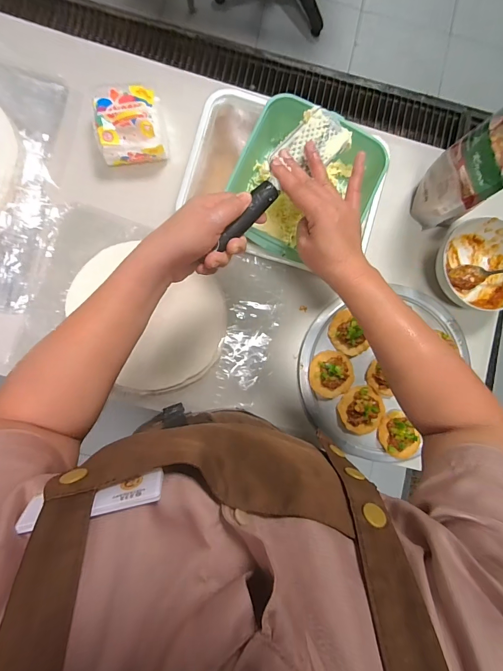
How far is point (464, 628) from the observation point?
0.524 ft

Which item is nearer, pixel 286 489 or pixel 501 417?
pixel 286 489

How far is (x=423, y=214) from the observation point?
60.7 cm

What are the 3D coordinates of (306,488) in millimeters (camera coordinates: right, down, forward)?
(37, 103, 227)

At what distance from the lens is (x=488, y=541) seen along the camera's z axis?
209 millimetres

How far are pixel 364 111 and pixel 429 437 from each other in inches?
69.13

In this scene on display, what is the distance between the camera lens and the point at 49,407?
303mm

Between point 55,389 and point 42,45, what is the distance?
2.178 feet

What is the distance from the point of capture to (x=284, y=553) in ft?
0.646

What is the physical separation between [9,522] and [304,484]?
0.171 meters

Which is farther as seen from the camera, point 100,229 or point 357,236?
point 100,229

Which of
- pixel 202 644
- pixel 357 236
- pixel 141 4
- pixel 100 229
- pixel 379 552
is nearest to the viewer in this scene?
pixel 202 644

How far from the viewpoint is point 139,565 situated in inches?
6.79

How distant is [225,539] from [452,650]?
0.124 m

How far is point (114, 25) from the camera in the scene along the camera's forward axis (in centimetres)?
147.9

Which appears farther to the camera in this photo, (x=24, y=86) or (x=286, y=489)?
(x=24, y=86)

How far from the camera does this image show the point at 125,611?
15.6 centimetres

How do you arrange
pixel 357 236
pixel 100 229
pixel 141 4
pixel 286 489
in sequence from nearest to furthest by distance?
pixel 286 489 < pixel 357 236 < pixel 100 229 < pixel 141 4

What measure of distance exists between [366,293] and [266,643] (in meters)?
0.305

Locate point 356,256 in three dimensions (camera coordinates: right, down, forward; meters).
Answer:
(0.115, -0.086, 0.370)

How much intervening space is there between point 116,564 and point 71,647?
3.3 centimetres

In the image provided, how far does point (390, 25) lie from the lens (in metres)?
1.663

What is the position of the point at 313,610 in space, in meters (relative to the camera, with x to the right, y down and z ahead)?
(0.031, 0.139, 0.171)
